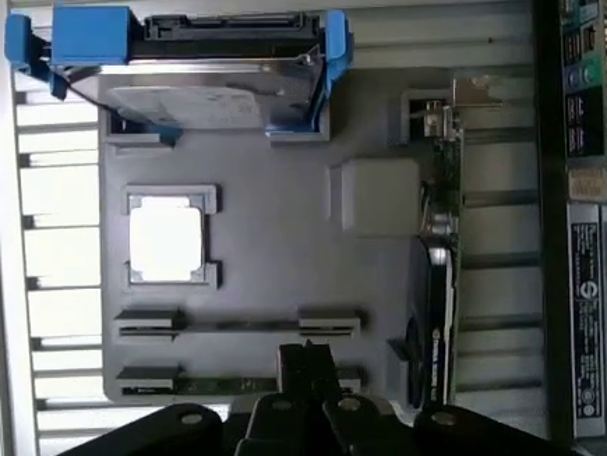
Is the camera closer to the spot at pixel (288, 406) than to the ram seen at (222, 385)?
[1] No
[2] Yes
[2] Yes
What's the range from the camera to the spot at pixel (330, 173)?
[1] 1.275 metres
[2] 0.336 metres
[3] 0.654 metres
[2] 0.336 metres
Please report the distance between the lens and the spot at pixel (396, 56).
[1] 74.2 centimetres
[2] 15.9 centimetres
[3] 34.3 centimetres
[3] 34.3 centimetres
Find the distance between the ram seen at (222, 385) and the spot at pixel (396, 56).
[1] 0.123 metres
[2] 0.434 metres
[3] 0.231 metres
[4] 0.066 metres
[3] 0.231 metres
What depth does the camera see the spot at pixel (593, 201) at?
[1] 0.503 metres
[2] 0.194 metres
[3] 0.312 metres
[3] 0.312 metres
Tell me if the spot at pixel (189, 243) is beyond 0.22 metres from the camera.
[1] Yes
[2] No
[1] Yes
